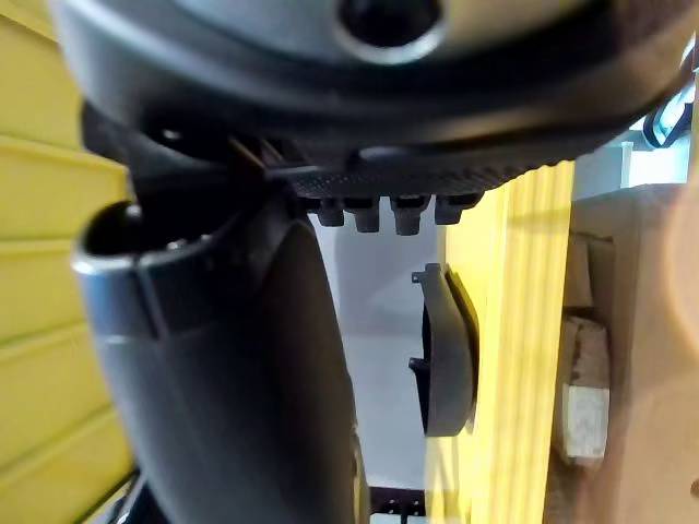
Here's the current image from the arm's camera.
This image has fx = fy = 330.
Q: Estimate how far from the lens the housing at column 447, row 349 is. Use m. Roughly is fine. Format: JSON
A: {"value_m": 0.28}
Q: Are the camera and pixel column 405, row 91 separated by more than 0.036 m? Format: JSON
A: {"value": true}
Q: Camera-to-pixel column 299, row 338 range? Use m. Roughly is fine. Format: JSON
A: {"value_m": 0.06}
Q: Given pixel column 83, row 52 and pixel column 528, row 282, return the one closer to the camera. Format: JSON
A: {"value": "pixel column 83, row 52"}
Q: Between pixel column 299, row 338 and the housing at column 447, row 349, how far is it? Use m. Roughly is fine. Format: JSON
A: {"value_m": 0.24}
